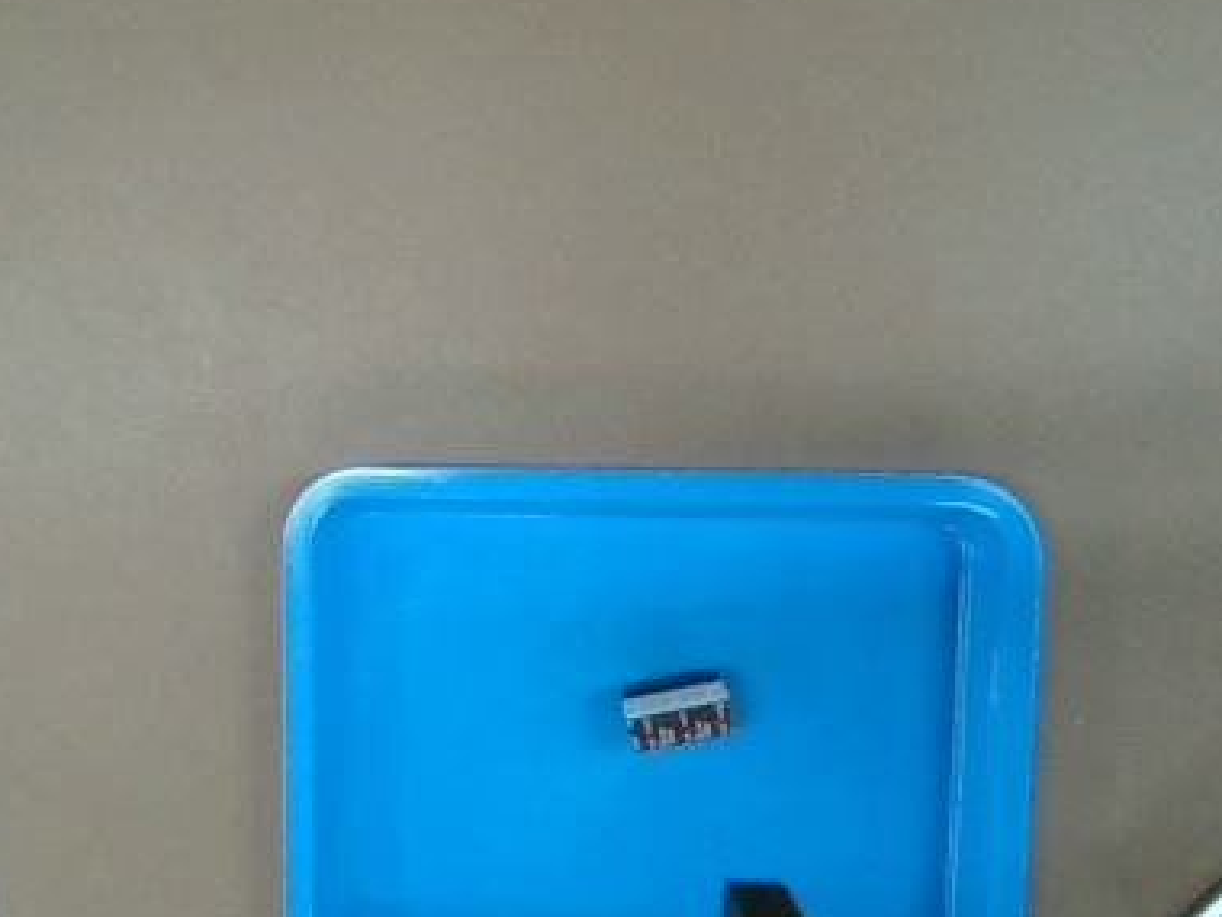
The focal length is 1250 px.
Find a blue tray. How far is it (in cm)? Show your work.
Location: (503, 870)
Edge pixels: (285, 752), (1031, 761)
Size in the image = √((1031 - 285)² + (761 - 752)²) = 746 px
True size ≈ 33.8 cm
Depth = focal length × true size / size in the image = 1250 × 33.8 / 746 = 56.6 cm
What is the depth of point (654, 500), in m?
0.56
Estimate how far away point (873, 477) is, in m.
0.55
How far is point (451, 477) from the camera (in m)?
0.56
